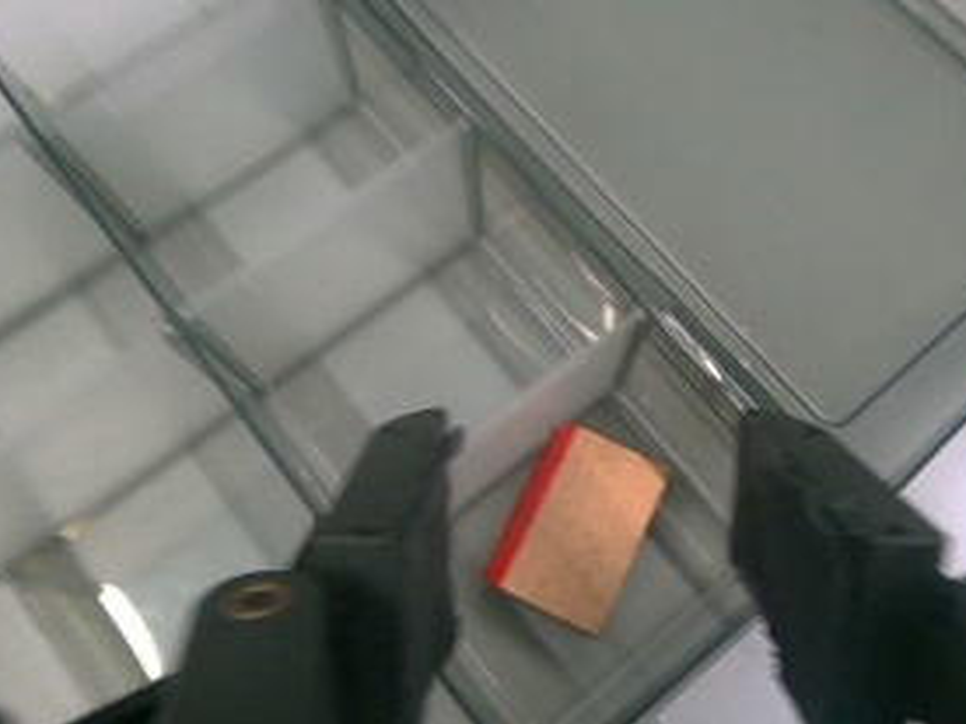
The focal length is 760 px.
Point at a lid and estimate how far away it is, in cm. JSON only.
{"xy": [768, 194], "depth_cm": 17.8}
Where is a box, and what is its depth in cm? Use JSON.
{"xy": [316, 264], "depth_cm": 14.2}
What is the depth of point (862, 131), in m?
0.185
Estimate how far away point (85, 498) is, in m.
0.153
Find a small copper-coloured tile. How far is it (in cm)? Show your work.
Pixel: (582, 526)
Endpoints: (538, 611), (613, 438)
Span in the image = √((613 - 538)² + (611 - 438)²) = 189 px
True span ≈ 3.6 cm
Distance = focal length × true span / span in the image = 760 × 3.6 / 189 = 14.5 cm
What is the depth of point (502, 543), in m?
0.146
